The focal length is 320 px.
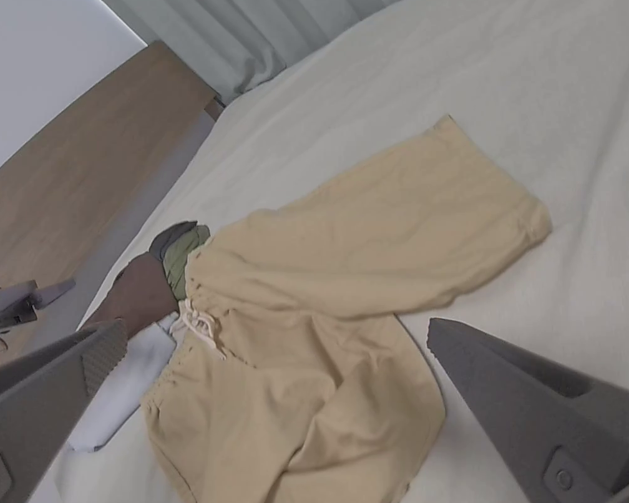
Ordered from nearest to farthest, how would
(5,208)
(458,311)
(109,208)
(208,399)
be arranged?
(458,311) < (208,399) < (5,208) < (109,208)

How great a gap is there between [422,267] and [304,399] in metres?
0.15

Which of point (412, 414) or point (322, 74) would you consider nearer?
point (412, 414)

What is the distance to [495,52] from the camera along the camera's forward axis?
1.281 feet

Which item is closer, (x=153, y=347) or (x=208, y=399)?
(x=208, y=399)

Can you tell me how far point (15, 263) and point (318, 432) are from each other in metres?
0.99

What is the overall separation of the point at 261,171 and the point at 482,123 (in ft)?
1.51

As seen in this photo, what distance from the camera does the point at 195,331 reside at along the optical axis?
452 mm

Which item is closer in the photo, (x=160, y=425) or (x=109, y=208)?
(x=160, y=425)

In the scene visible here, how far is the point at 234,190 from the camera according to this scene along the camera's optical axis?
27.66 inches

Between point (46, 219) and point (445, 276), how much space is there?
1074 millimetres

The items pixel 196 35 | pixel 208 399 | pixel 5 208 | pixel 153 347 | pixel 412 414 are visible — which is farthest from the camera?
pixel 196 35

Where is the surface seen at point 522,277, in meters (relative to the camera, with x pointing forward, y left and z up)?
(0.233, -0.159, -0.027)

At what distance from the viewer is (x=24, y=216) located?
2.470 ft

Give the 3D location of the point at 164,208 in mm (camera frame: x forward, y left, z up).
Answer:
(973, 483, 124)

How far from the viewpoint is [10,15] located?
695 millimetres

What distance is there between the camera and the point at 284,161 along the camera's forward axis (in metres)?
0.63

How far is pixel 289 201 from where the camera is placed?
1.727 ft

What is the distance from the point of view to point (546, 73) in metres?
0.31

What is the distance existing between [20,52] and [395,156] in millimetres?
1389

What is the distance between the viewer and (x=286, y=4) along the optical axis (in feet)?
3.18

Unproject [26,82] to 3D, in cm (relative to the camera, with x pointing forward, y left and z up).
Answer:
(78.8, 105.8, 55.4)

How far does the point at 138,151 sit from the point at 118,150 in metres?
0.08
